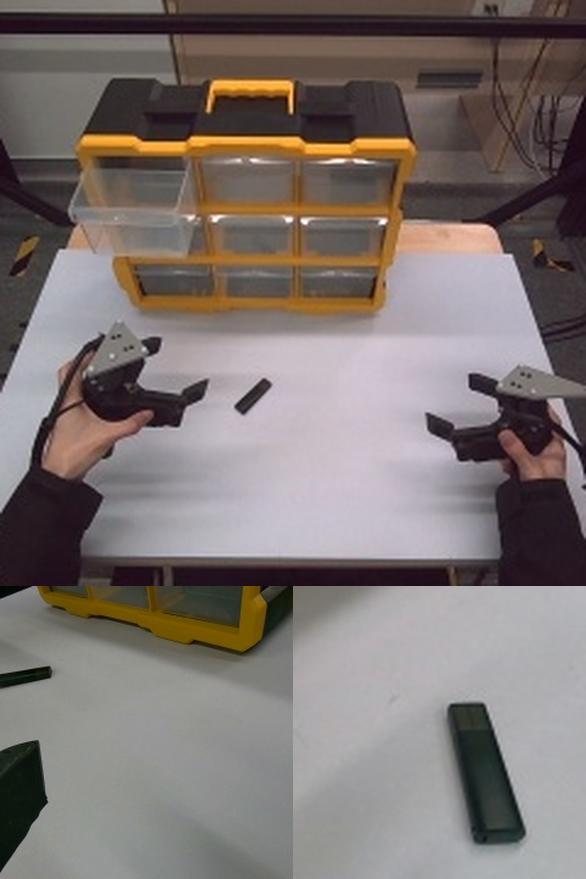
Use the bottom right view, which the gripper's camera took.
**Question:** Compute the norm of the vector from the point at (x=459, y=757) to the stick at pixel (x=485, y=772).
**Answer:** About 1.3 centimetres, straight-line.

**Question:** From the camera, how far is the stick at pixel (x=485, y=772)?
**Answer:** Its depth is about 22.4 centimetres.

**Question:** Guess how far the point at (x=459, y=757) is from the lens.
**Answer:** 23.0 centimetres, roughly.

